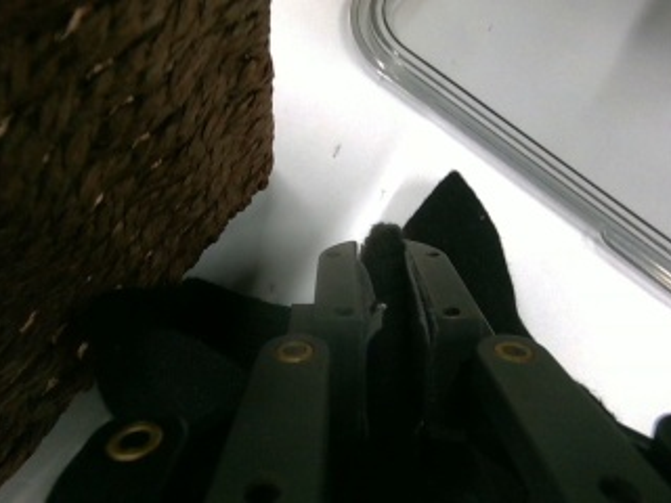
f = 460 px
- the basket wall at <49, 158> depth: 0.060 metres.
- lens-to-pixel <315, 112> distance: 0.162 metres.
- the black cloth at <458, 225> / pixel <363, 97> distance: 0.060 metres.
